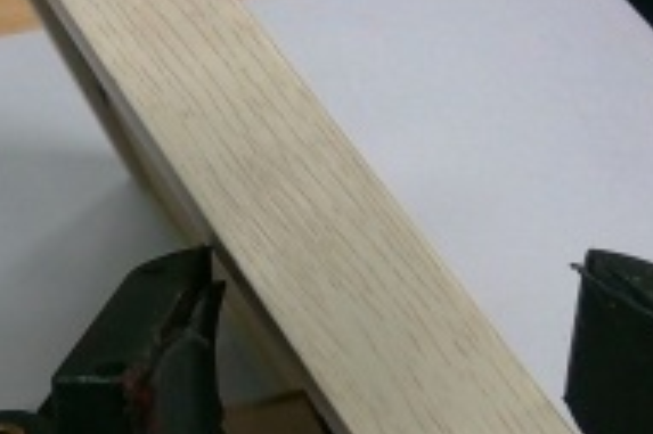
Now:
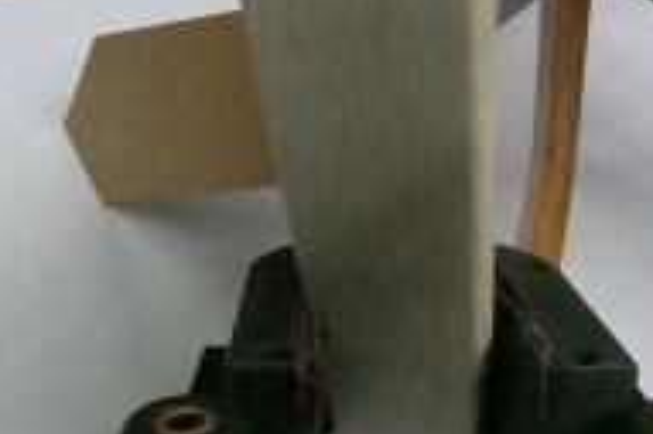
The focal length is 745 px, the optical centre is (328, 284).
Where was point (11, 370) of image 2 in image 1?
out of view
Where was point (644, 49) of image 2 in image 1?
out of view
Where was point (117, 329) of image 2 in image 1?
out of view
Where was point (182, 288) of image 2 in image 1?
out of view
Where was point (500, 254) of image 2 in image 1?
on the gripper
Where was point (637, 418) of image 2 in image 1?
on the gripper
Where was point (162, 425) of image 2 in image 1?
on the gripper
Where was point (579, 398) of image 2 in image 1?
on the gripper
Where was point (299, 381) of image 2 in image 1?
on the gripper
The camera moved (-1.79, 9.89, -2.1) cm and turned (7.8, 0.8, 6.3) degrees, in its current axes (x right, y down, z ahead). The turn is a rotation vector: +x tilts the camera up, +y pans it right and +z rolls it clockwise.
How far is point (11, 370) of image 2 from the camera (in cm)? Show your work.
Match in image 1: out of view, so can't triangulate
Estimated depth: about 22.2 cm
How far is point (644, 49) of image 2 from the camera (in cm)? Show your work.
Match in image 1: out of view, so can't triangulate
Estimated depth: about 46.7 cm
